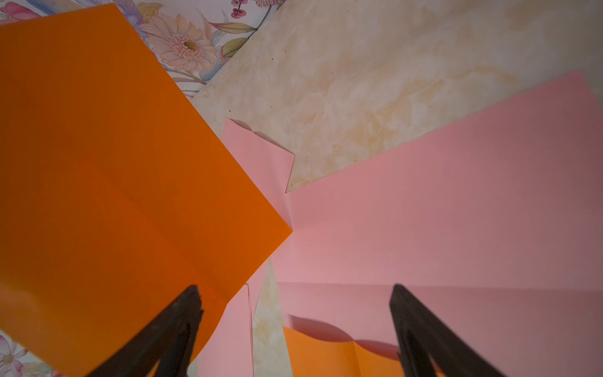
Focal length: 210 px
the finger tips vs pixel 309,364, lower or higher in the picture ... higher
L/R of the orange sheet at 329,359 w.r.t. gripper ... right
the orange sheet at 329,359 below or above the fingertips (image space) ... below
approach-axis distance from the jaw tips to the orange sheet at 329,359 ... 6 centimetres
